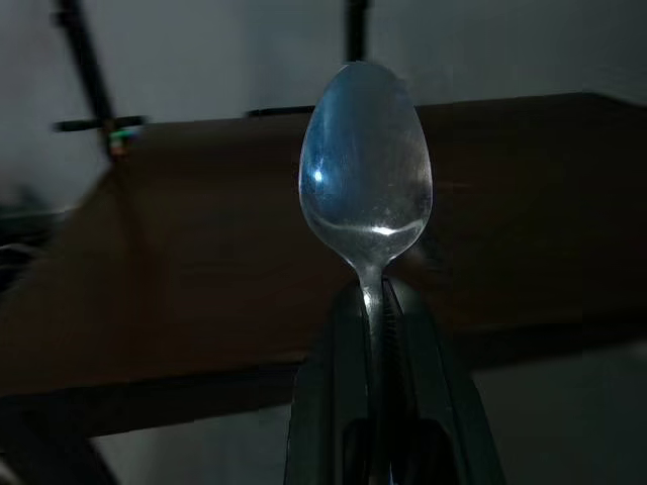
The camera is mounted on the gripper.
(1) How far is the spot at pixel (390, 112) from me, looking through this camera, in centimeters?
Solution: 12.6cm or so.
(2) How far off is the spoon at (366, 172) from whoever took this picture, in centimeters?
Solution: Looks like 12.1cm.
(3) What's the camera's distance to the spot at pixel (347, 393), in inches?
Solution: Maybe 2.8in.
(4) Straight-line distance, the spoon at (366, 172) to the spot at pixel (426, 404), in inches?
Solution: I'd say 2.8in.
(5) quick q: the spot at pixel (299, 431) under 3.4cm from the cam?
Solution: No.
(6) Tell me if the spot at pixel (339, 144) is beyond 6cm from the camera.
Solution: Yes.
